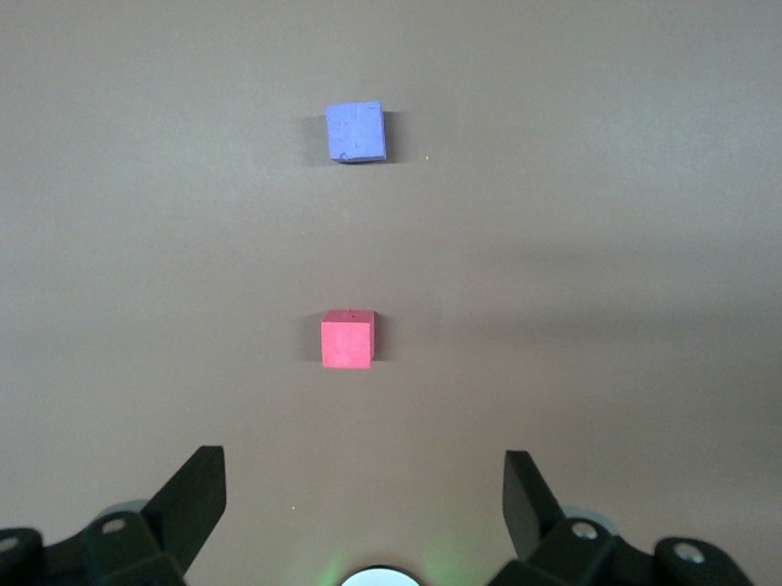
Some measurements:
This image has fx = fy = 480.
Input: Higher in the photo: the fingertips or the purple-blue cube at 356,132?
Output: the purple-blue cube at 356,132
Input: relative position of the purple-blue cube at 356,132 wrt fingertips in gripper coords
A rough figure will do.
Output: 33mm left, 214mm up, 382mm forward
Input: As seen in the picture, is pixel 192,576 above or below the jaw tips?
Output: below
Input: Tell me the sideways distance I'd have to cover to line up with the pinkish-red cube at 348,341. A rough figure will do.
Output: 46mm left
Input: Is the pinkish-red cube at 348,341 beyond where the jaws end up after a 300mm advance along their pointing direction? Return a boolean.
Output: true
